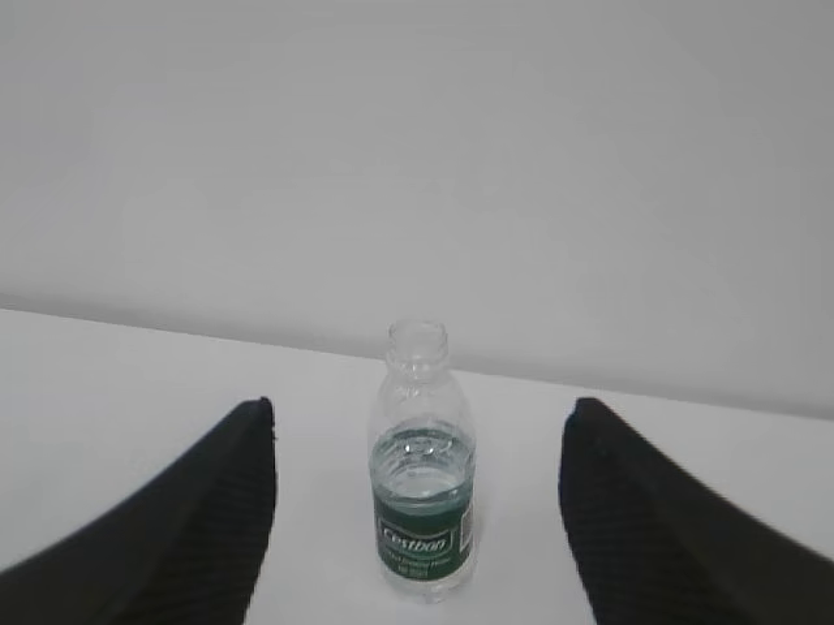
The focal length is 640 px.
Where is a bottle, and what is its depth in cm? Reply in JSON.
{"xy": [424, 522], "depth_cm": 33.8}
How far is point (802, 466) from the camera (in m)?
0.454
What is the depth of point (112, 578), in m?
0.066
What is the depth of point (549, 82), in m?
0.433
